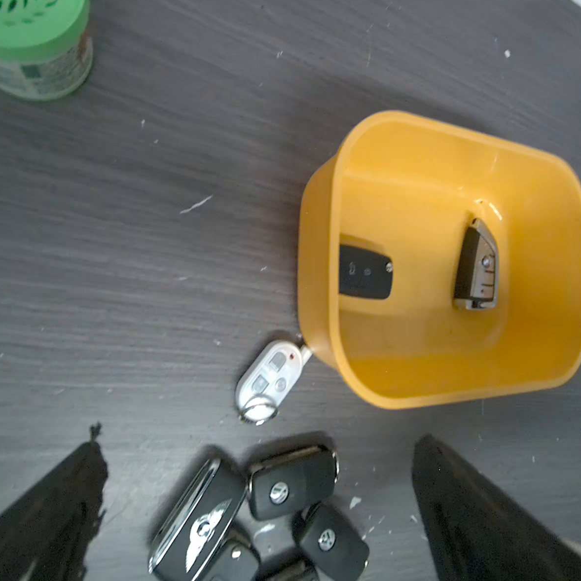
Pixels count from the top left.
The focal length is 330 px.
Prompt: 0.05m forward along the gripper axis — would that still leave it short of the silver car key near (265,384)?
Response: yes

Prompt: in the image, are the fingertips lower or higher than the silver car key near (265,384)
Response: The fingertips are lower in the image.

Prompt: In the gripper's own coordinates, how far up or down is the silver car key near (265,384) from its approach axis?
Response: Go 0.071m down.

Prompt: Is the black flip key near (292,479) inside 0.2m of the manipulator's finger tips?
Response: yes

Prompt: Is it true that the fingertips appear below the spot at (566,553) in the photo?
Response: No.

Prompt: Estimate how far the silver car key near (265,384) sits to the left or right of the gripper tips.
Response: Around 0.007m to the right.

